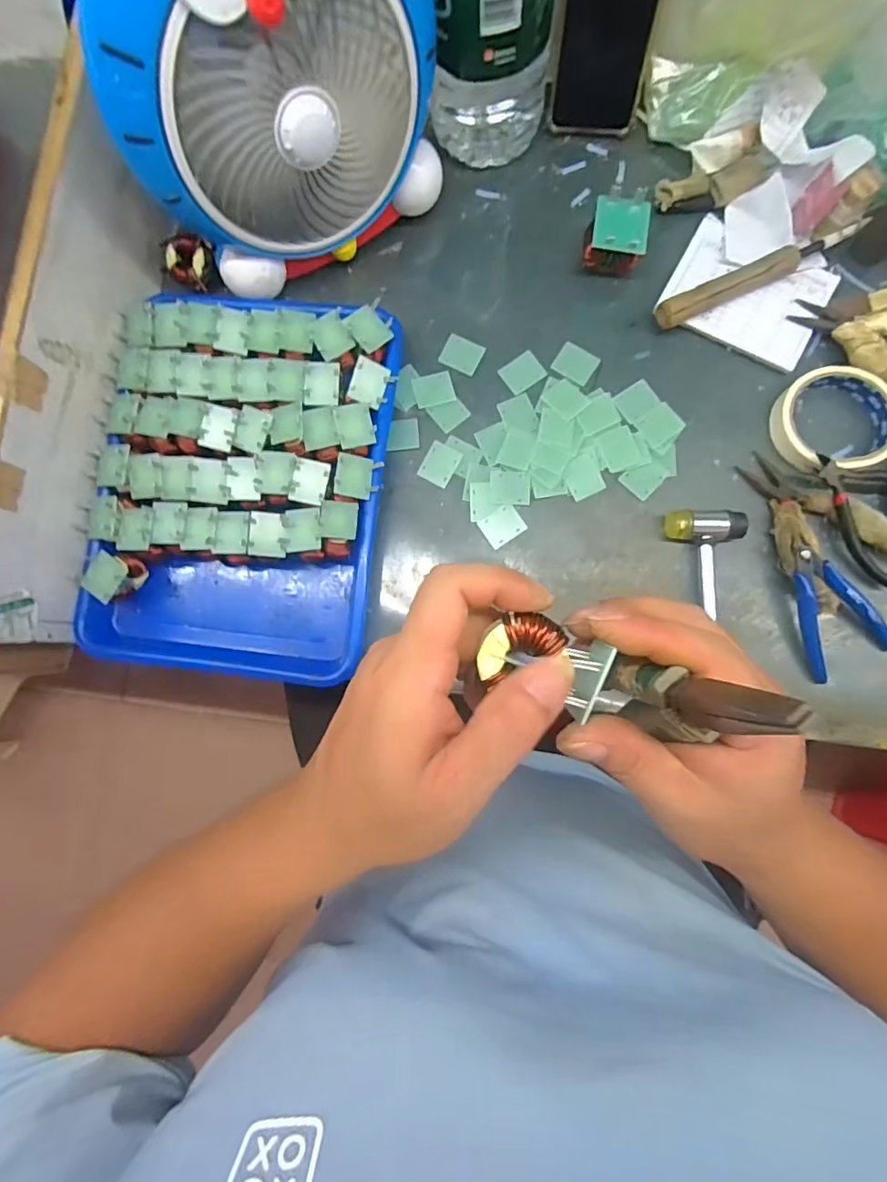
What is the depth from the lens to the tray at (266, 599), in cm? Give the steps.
Edges: (392, 316), (84, 652)
Real span across the line of sight ≈ 39.7 cm
Span in the image = √((392 - 84)² + (652 - 316)²) = 456 px
Focal length ≈ 520 px
Depth = focal length × real span / span in the image = 520 × 39.7 / 456 = 45.3 cm
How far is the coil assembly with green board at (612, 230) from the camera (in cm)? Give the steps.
Edges: (621, 196), (609, 276)
Real span across the line of sight ≈ 7.2 cm
Span in the image = √((621 - 609)² + (276 - 196)²) = 81 px
Depth = focal length × real span / span in the image = 520 × 7.2 / 81 = 46.2 cm
